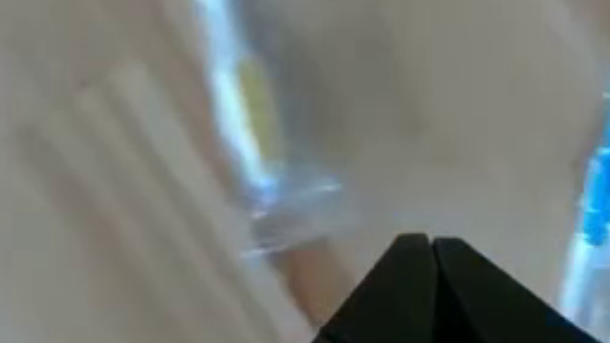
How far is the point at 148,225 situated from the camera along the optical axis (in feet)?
0.648

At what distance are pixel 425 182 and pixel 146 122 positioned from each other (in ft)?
0.230

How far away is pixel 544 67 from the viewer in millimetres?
183

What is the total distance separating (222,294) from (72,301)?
0.127 feet

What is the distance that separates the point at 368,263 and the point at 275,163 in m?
0.035

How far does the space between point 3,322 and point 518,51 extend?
0.147m

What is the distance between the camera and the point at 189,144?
0.192 metres

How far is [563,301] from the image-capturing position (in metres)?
0.194

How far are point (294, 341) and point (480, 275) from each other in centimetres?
11.7

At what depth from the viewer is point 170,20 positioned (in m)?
0.187

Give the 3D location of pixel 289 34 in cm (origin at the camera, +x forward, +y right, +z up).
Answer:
(18.5, -0.3, 3.3)

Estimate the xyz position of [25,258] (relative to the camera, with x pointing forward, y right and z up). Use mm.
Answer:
(201, -70, -22)

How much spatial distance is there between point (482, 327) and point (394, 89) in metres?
0.115

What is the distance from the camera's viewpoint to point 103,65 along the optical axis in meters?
0.190

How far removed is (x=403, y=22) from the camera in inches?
7.20

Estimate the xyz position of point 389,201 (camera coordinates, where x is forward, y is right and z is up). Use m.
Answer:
(0.192, 0.021, -0.007)

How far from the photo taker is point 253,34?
186 mm

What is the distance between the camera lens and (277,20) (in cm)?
18.5
